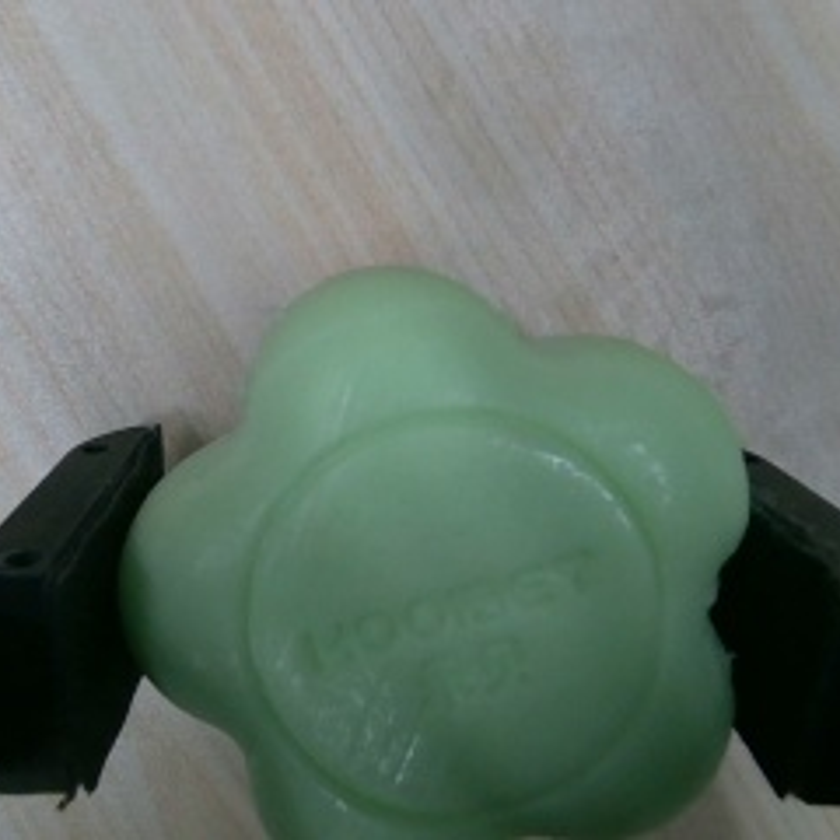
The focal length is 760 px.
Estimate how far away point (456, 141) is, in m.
0.100
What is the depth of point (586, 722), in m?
0.068
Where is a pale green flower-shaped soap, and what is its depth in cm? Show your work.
Location: (421, 561)
Opposite edges: (127, 554), (726, 554)
Span in pixels = 726 - 127 = 599 px
True span ≈ 5.7 cm
Distance = focal length * true span / span in pixels = 760 * 5.7 / 599 = 7.2 cm
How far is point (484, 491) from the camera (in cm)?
6.5
